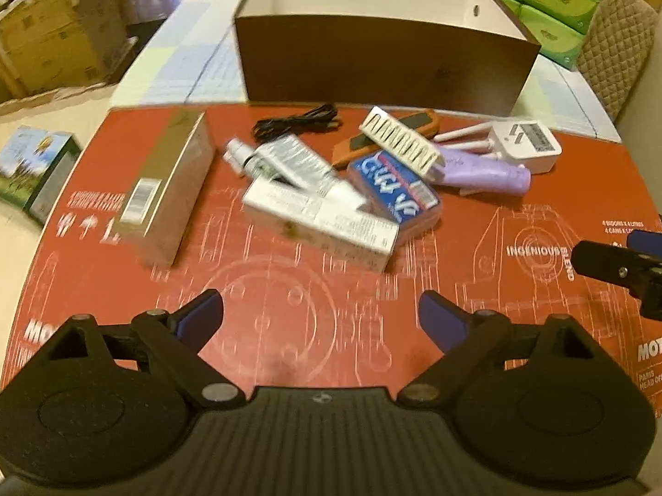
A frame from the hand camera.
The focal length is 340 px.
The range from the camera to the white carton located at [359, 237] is 257 millimeters.
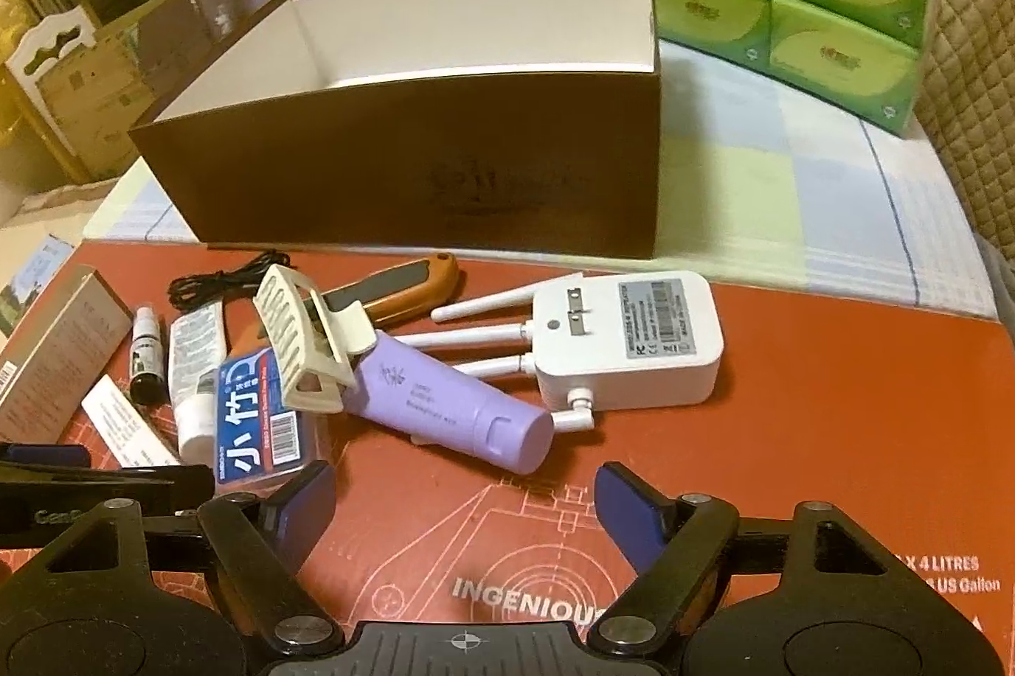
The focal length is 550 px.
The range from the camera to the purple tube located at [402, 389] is 249 millimeters.
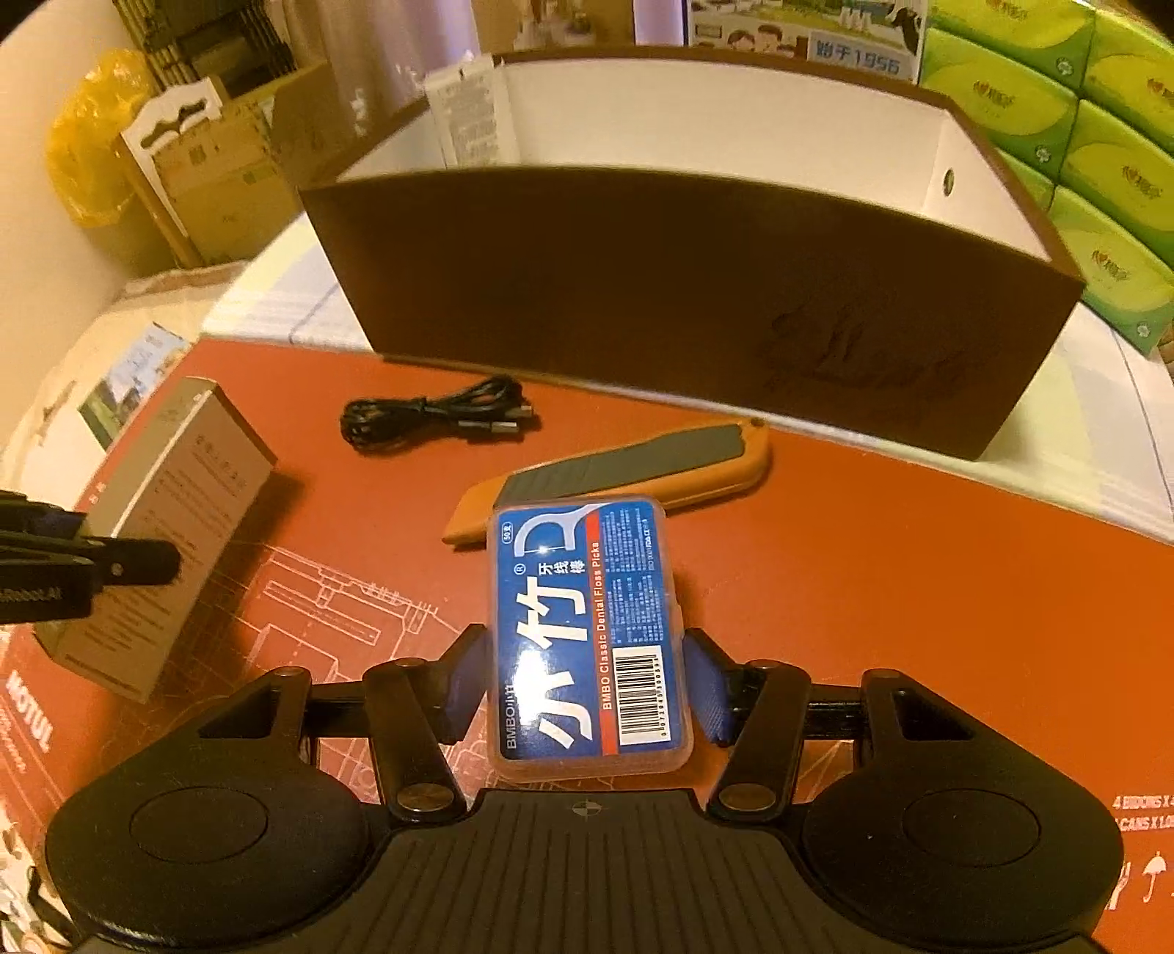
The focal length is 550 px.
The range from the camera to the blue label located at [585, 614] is 134 millimeters.
